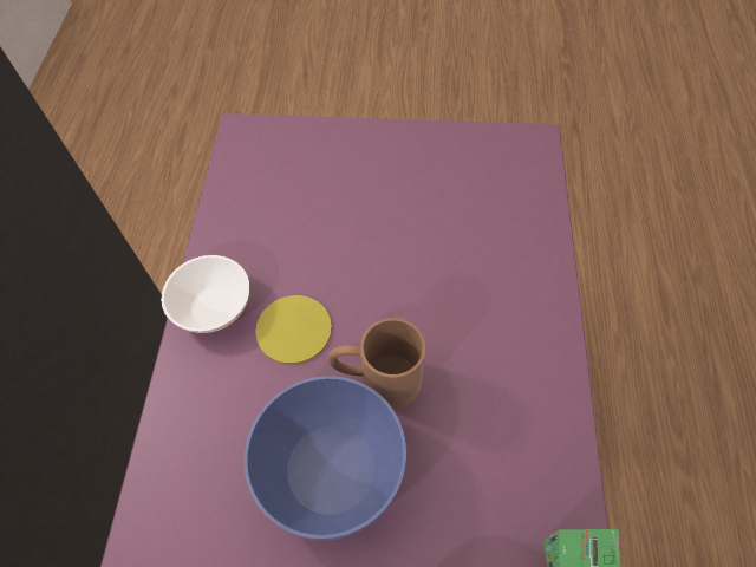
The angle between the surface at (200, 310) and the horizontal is 0°.
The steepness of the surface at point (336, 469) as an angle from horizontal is 0°.
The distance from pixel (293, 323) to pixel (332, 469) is 18.1 cm.
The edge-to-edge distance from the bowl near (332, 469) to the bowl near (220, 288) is 12.1 cm.
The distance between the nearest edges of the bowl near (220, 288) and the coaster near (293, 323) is 2.2 cm.
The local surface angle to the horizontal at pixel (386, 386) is 90°.
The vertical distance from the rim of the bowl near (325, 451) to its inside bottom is 6.4 cm.
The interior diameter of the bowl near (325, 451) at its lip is 15.0 cm.
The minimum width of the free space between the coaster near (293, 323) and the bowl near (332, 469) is 6.2 cm.
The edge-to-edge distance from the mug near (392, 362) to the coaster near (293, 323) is 4.4 cm.
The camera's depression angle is 59°.
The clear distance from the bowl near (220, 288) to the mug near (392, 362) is 12.4 cm.
